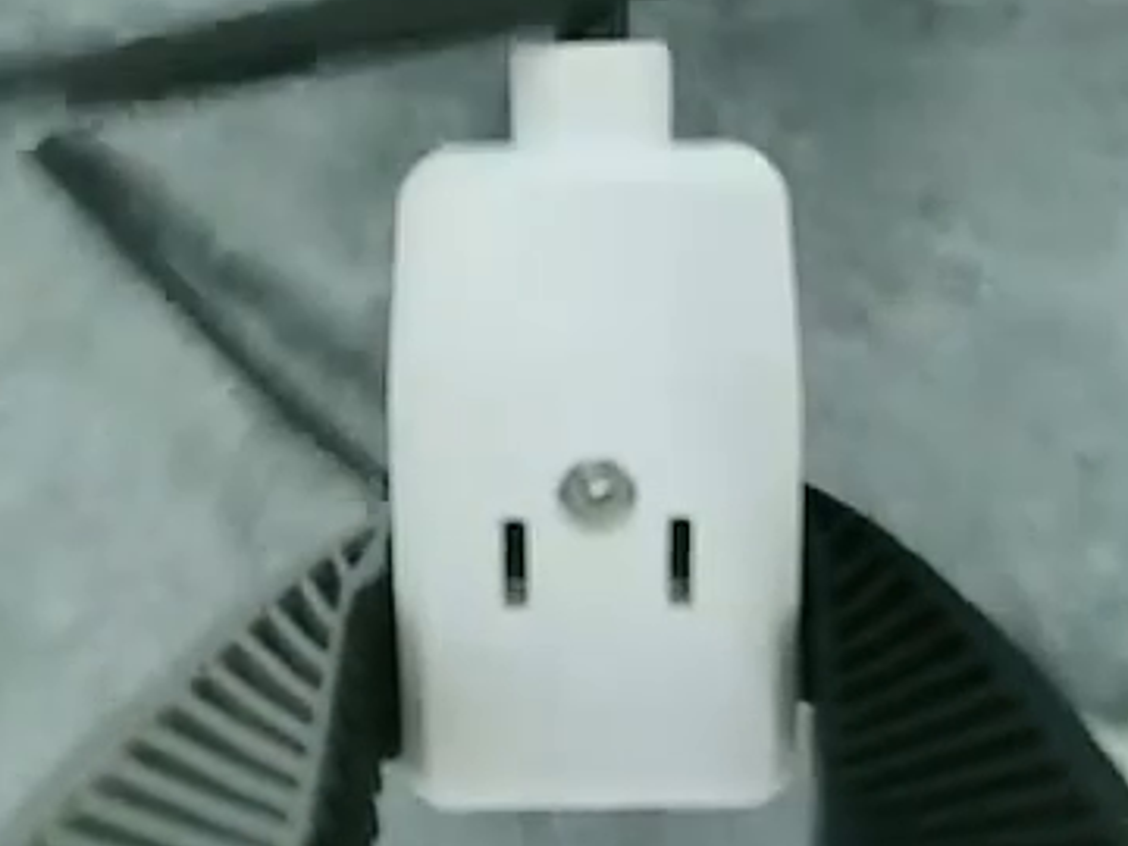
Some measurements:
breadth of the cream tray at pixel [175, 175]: Not found.
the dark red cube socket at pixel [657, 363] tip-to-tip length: Not in view.
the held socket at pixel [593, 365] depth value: 107 millimetres.
